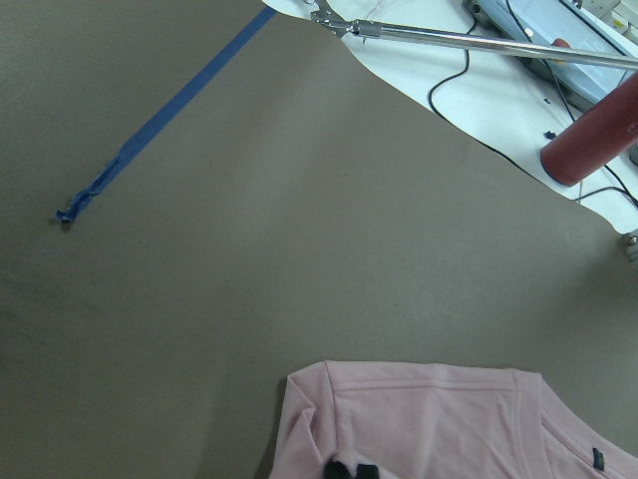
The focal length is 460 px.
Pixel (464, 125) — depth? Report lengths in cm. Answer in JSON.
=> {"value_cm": 58.1}
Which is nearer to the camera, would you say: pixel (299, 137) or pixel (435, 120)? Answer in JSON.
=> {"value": "pixel (299, 137)"}
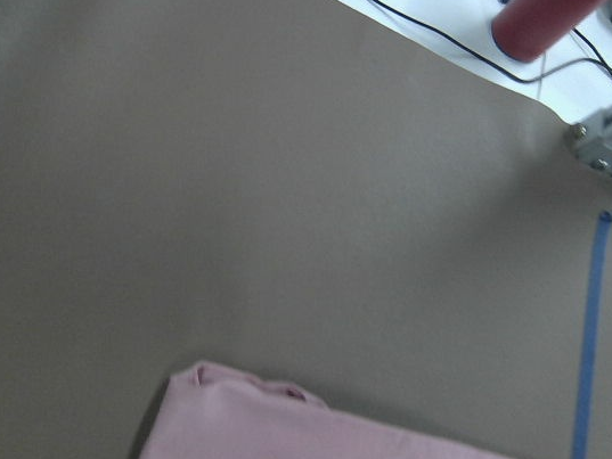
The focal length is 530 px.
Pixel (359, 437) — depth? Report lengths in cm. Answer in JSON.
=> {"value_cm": 25.3}
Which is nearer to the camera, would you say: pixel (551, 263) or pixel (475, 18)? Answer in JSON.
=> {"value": "pixel (551, 263)"}
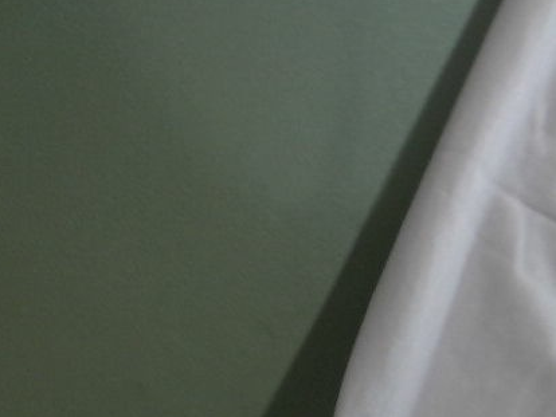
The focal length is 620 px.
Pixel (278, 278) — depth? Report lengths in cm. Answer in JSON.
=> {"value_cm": 16.9}
